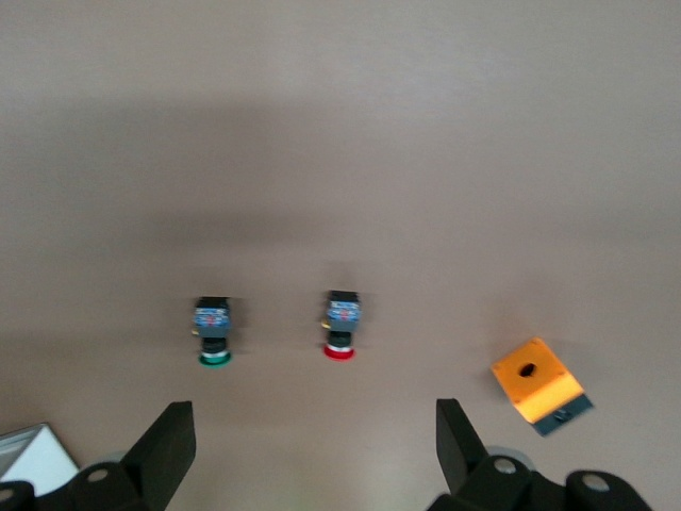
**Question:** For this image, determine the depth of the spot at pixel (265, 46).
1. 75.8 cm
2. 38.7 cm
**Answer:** 2

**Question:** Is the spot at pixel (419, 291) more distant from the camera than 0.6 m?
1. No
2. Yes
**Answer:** 1

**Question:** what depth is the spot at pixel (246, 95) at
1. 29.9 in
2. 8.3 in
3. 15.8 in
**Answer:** 3

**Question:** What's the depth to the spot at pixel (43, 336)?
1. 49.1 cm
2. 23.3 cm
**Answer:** 1

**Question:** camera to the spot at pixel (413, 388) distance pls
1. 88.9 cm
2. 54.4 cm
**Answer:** 2

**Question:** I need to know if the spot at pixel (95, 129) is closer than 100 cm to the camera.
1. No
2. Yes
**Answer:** 2

